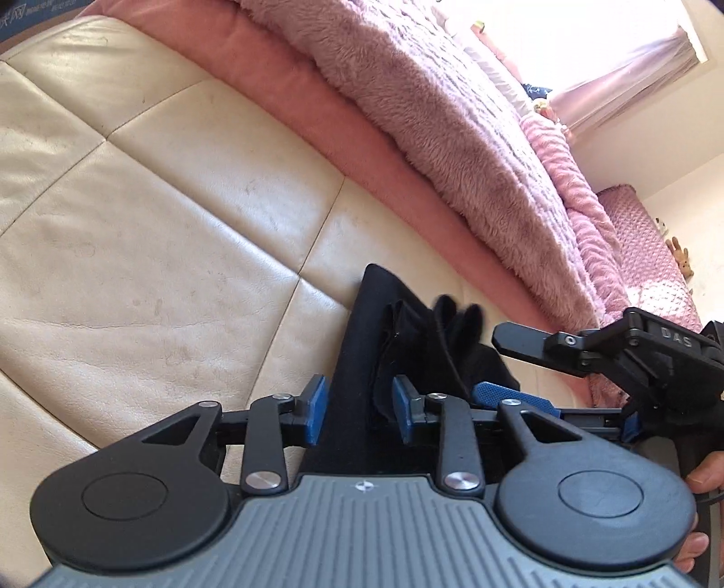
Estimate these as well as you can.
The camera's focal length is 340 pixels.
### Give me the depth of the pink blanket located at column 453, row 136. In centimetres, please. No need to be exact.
about 39 centimetres

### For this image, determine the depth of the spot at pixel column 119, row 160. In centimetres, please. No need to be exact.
about 18 centimetres

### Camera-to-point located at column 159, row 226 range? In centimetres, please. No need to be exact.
about 19 centimetres

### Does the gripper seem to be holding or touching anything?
It seems to be at the black cloth, with some of the fabric bunched up between or just beyond its blue-tipped jaws.

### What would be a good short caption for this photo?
Gripper over dark cloth on a bed

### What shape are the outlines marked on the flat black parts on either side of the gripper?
They are rounded ovals.

